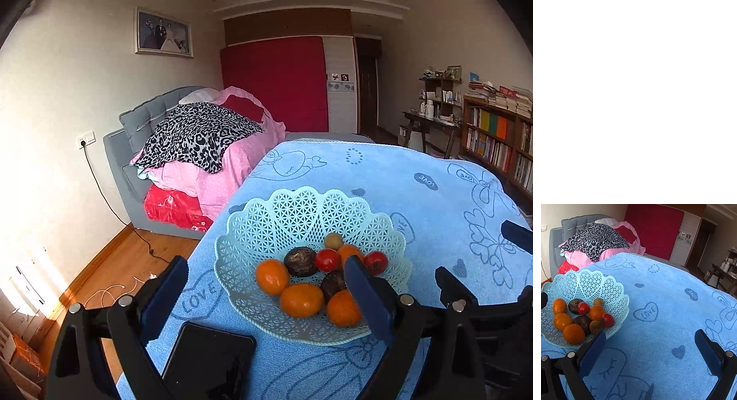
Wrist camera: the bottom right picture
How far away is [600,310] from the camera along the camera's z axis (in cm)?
21.2

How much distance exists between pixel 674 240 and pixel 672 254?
513 millimetres

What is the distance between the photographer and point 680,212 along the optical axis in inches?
92.42

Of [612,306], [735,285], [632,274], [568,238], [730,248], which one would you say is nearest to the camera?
[612,306]

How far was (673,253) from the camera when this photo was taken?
3.256 m

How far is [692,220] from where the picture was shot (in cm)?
248.7

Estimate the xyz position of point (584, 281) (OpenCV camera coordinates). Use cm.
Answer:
(-15.0, -5.5, 27.4)

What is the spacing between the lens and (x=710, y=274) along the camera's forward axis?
2.631 meters

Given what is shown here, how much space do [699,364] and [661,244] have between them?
3458mm

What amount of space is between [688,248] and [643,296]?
3.668 metres

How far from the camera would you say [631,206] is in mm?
2594

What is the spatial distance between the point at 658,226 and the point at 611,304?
3.458m

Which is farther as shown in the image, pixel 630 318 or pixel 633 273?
pixel 633 273

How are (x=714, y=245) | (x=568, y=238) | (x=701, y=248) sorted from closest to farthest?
(x=568, y=238) → (x=714, y=245) → (x=701, y=248)

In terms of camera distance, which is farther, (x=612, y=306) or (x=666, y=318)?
(x=666, y=318)

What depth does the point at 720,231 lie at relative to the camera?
2.885m

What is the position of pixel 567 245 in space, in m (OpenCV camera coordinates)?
(-1.010, -0.759, 1.139)

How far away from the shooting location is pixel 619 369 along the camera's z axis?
0.531 ft

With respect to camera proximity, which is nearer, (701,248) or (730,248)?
(730,248)

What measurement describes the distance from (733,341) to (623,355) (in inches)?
13.30

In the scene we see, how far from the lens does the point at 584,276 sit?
0.271 metres

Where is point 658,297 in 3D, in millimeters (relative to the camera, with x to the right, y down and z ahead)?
(60, -16, 347)

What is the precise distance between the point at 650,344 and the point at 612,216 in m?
3.234
